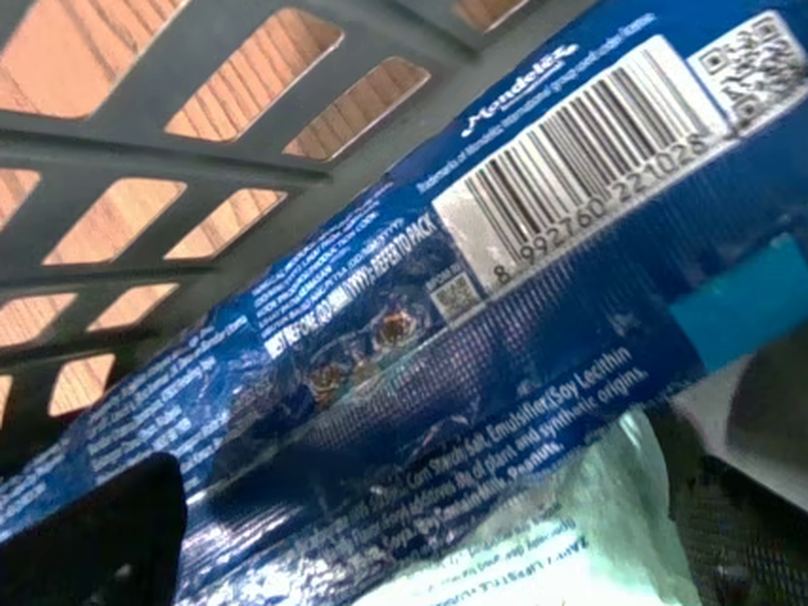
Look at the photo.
> Which image half, right or left, should the arm drop a lid in so it is on the other side from the barcode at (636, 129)?
1. left
2. right
1
> With the gripper at the image centre, which of its sides is more likely to bump the blue packet at (708, 169), right or left?
1. left
2. right
2
> Is the barcode more or less of a hazard to an arm working on the right side of the view than to one on the left?
1. more
2. less
1
